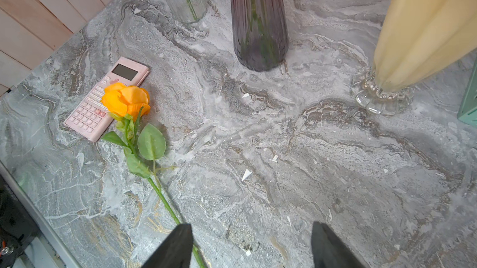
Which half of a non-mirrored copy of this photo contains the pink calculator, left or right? left
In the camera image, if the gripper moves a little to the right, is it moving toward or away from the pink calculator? away from
